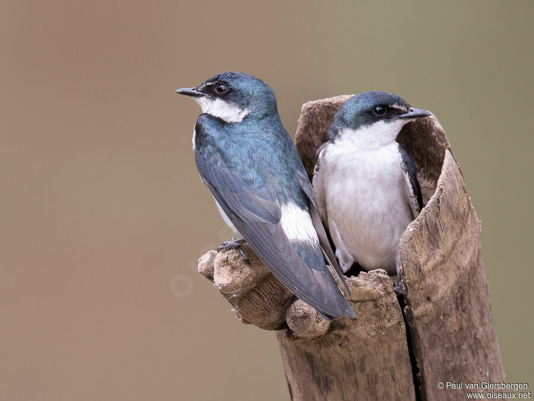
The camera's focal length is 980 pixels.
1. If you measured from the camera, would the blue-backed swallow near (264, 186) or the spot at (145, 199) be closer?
the blue-backed swallow near (264, 186)
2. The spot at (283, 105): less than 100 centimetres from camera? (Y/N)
Y
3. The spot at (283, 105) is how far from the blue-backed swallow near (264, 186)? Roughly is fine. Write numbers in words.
twenty centimetres
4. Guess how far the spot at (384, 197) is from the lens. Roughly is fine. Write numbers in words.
forty-five centimetres
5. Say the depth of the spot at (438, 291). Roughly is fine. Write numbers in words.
forty centimetres
